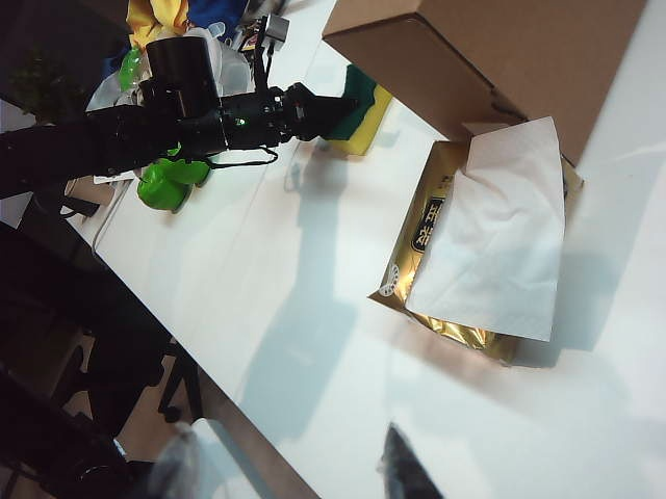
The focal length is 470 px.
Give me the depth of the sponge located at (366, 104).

~0.504 meters

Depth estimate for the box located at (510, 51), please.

~0.264 meters

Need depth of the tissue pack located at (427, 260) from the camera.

~0.319 meters

